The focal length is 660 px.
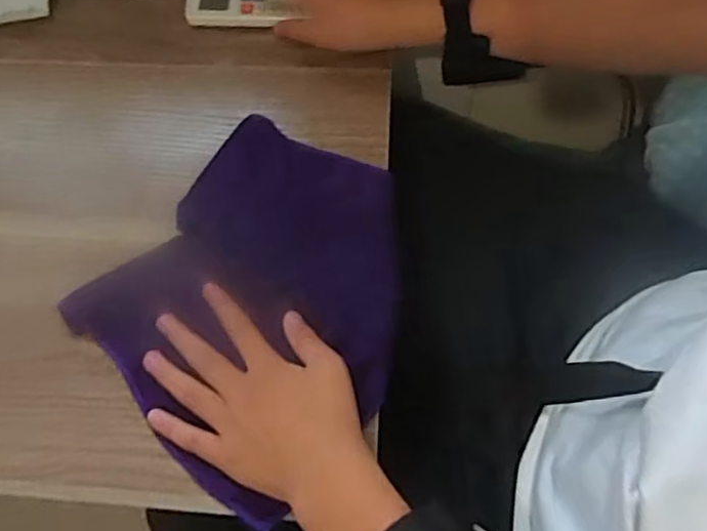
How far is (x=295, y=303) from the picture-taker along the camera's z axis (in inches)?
20.18

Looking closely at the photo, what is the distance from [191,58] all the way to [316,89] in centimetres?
13.0

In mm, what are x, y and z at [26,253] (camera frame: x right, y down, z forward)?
(-275, -12, 539)

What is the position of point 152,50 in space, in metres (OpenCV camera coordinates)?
(-0.197, -0.210, 0.609)

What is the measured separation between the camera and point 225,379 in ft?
1.59

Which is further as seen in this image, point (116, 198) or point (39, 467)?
point (116, 198)

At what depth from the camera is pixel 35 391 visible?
0.50m

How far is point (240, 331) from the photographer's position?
0.50m

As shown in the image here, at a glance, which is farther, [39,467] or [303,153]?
[303,153]

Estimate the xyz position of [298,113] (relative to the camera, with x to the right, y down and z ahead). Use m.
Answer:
(-0.051, -0.138, 0.575)

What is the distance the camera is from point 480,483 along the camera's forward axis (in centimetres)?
50.0

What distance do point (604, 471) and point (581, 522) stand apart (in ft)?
0.10

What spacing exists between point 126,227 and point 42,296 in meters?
0.09

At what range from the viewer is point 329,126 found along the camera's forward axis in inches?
22.49

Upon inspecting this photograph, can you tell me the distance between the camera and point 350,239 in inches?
20.95

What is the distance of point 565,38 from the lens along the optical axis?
1.497 ft

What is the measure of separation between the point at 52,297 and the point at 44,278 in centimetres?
2.0

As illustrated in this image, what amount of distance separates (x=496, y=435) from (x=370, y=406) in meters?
0.09

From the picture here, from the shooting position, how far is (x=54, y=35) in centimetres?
61.1

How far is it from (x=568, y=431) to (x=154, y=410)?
282 mm
